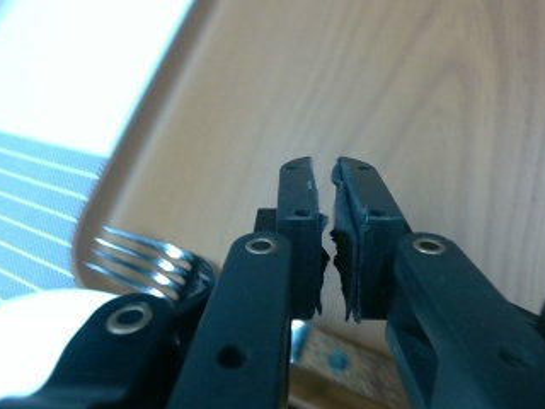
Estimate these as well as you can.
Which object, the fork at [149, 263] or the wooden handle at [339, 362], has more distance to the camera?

the fork

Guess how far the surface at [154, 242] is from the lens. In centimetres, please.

17.0 cm

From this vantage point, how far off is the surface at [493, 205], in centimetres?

12.0 cm

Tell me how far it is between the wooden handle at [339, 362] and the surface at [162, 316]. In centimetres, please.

6.1 cm

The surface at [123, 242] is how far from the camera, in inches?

6.9 in

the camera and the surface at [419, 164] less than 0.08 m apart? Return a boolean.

false

